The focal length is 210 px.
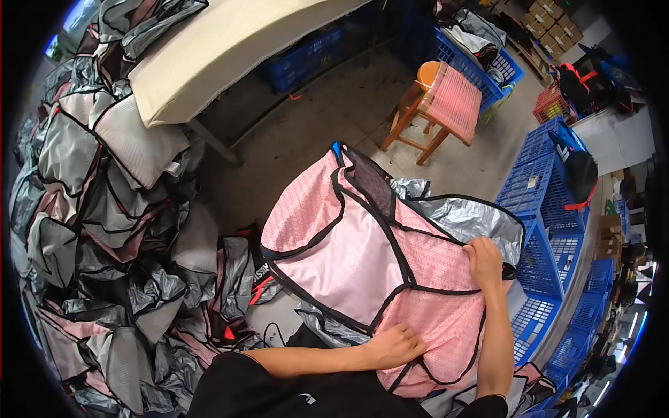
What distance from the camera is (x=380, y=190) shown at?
0.536m

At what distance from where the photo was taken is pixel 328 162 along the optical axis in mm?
582

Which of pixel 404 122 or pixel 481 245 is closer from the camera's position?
pixel 481 245

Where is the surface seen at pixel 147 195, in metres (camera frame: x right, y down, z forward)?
(-0.696, -0.043, 0.566)

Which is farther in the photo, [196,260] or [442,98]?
[196,260]

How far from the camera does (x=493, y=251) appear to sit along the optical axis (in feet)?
1.197

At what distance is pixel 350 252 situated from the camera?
42.1 cm

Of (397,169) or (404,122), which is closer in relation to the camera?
(404,122)

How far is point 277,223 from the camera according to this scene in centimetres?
45.9

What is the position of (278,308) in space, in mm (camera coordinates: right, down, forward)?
(-303, 548, 1035)

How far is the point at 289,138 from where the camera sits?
120.6cm

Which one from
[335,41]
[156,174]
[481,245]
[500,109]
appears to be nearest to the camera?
[481,245]

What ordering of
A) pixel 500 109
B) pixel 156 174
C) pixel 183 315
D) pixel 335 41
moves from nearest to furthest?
pixel 156 174 → pixel 183 315 → pixel 335 41 → pixel 500 109

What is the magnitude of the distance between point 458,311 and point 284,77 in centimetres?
138.1

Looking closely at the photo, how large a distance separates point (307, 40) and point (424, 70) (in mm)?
755

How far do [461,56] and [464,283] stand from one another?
124.4 cm

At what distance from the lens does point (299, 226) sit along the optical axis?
1.579 ft

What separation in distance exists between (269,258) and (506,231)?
1.961 feet

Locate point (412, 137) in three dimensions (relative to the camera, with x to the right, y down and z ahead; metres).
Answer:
(0.501, -0.451, 1.266)

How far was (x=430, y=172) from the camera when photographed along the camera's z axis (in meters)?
1.208

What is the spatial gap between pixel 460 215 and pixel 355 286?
0.336 m

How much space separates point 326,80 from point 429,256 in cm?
124.8

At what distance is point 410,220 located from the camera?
0.495 metres
